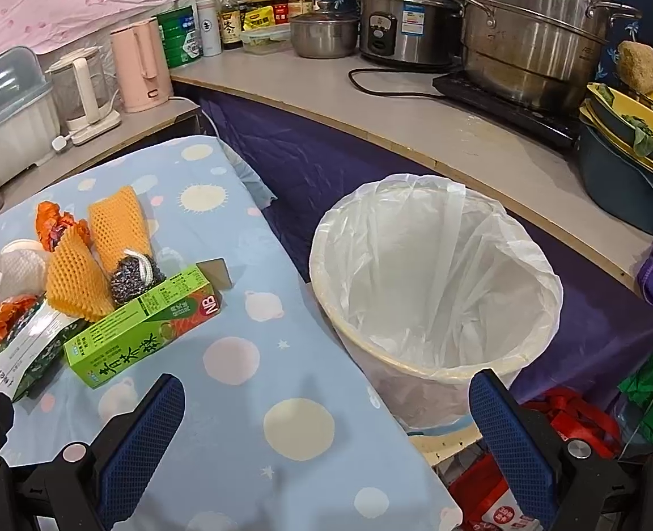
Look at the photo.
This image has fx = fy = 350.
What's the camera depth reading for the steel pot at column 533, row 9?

36.0 centimetres

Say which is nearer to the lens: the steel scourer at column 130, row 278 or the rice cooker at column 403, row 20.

The steel scourer

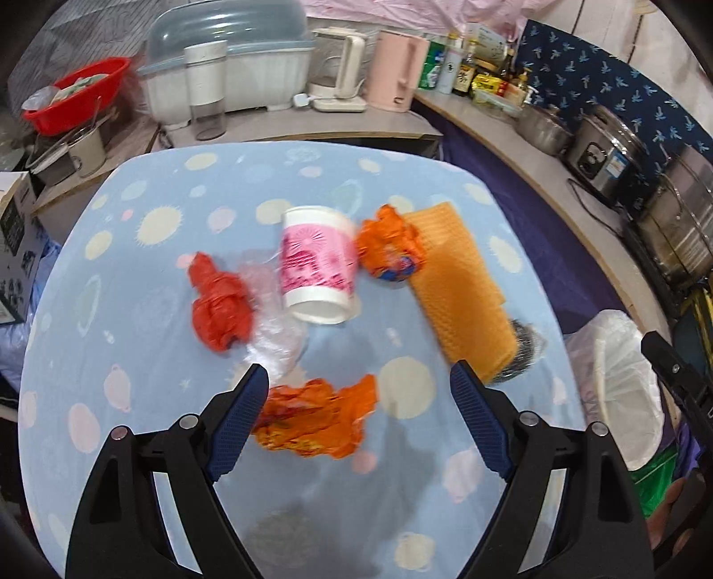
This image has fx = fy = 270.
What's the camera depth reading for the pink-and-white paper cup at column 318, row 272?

19.9 centimetres

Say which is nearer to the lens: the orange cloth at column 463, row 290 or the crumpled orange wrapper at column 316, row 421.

The crumpled orange wrapper

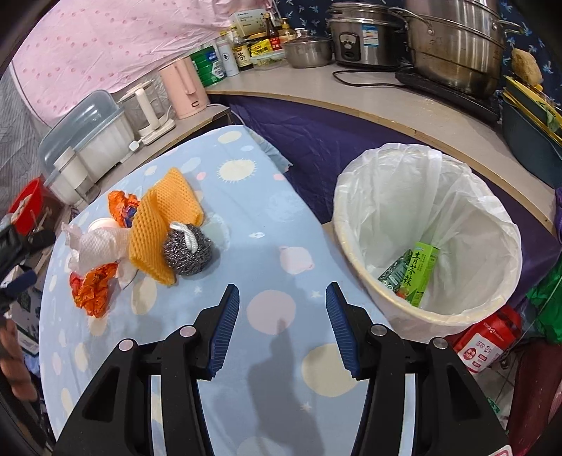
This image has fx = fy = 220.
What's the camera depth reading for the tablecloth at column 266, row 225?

27.0 centimetres

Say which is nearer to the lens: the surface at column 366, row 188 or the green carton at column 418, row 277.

The surface at column 366, row 188

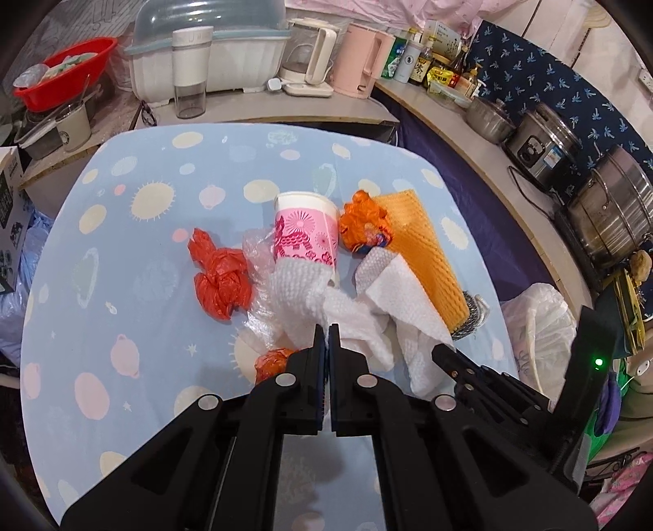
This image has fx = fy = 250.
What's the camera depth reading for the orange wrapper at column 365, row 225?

24.9 centimetres

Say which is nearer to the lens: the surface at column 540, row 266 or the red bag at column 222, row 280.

The red bag at column 222, row 280

